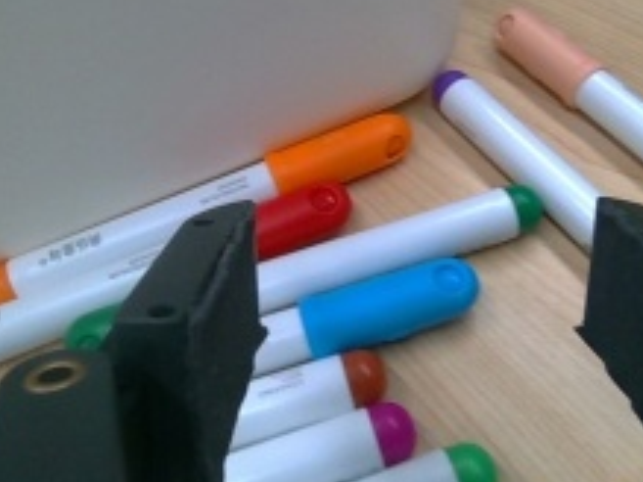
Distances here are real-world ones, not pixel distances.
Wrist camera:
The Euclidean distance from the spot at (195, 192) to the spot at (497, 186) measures 3.7 inches.
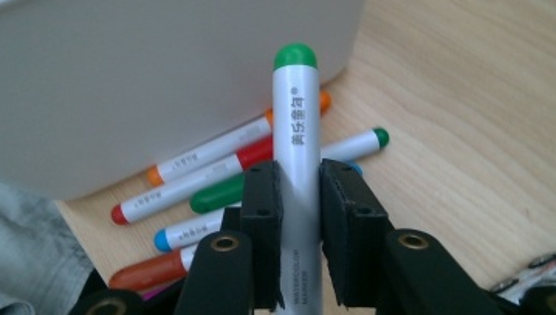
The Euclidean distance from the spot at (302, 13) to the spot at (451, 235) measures 6.1 inches.
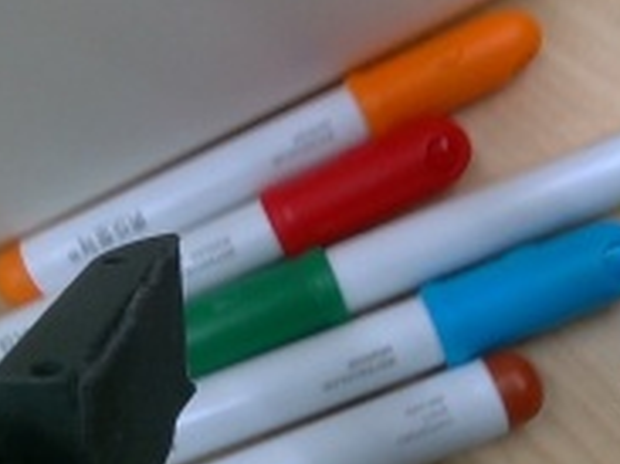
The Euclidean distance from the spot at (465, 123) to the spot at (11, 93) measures 3.9 inches.
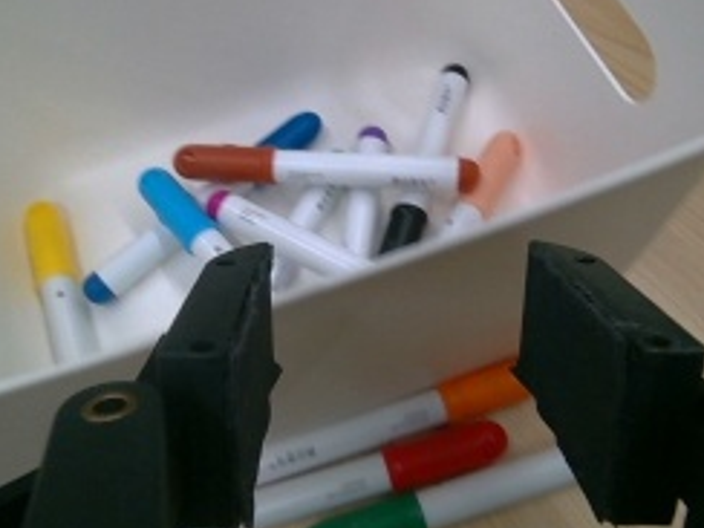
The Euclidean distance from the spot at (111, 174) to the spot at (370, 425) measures 6.9 inches.
